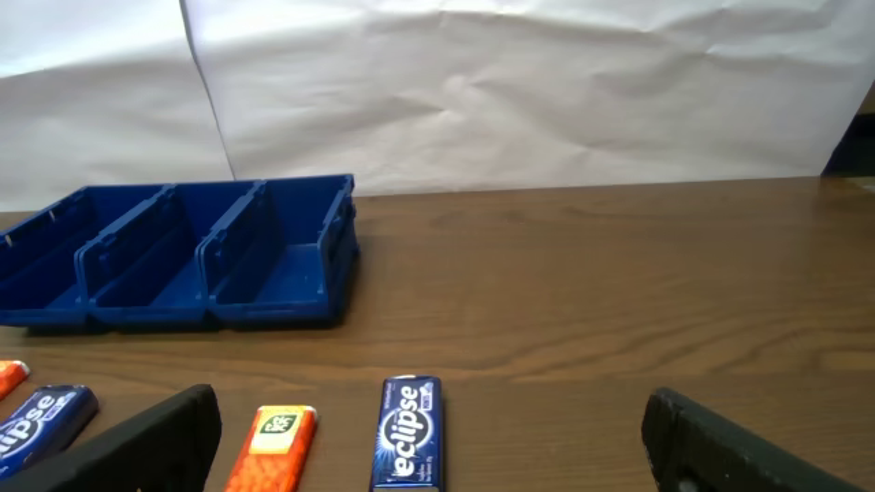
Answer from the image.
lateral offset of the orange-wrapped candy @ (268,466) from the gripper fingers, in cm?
That's 9.7 cm to the left.
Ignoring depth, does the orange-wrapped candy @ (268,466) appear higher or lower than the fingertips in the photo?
In the photo, the orange-wrapped candy @ (268,466) appears lower than the fingertips.
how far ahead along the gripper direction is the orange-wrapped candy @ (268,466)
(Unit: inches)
Estimated 3.5 in.
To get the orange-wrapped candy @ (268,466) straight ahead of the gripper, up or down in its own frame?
The gripper should go down.
